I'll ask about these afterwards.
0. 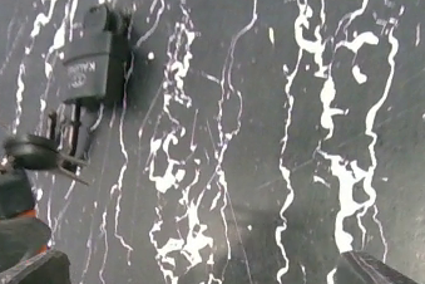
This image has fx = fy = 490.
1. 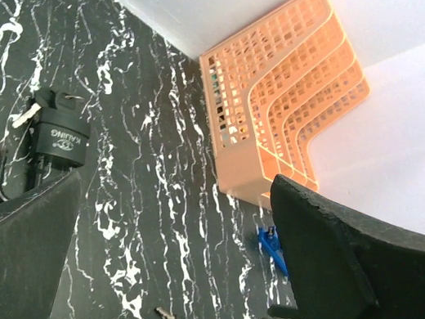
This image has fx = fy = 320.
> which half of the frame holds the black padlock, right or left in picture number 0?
left
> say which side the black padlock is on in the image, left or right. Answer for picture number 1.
left
